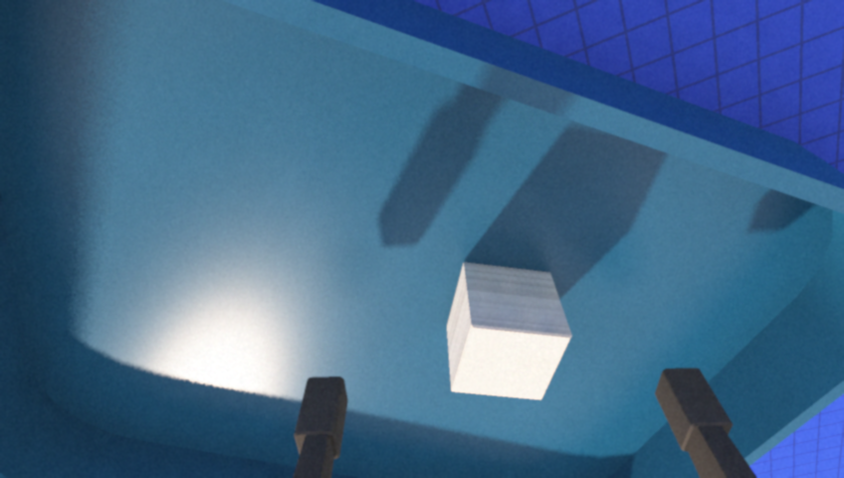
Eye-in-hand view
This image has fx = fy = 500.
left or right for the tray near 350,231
left
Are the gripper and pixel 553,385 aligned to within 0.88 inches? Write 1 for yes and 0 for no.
0
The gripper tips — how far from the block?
approx. 0.9 inches
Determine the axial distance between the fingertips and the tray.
approx. 0.8 inches
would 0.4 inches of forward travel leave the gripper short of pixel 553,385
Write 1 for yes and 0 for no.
1
